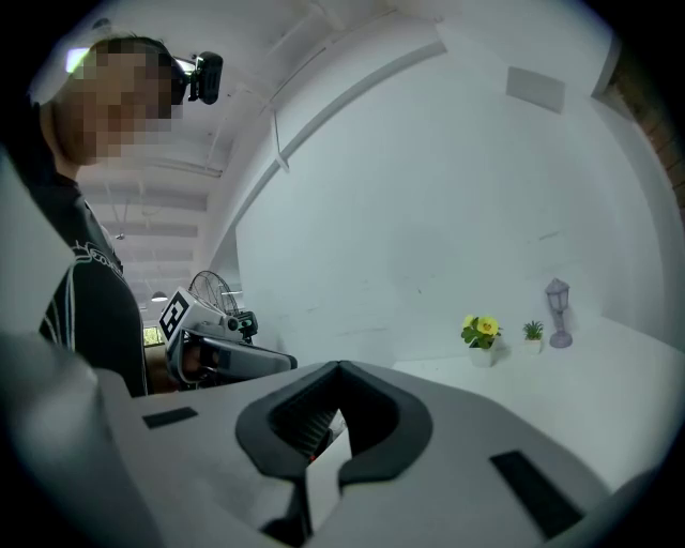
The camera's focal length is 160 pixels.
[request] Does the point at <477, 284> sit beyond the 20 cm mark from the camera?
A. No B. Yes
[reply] B
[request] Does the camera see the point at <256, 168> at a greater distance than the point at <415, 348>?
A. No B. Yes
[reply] B
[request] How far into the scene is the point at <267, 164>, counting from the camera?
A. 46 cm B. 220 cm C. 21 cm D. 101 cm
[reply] D
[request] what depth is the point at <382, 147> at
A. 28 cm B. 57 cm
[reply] B
